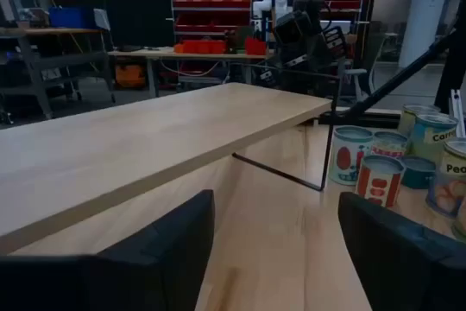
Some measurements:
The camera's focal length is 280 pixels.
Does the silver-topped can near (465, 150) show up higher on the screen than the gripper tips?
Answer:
yes
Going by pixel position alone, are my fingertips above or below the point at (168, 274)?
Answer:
above
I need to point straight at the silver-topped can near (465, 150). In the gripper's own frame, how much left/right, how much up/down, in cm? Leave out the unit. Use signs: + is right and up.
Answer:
[26.2, -5.9]
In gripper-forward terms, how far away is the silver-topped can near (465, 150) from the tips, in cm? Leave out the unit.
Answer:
24.8
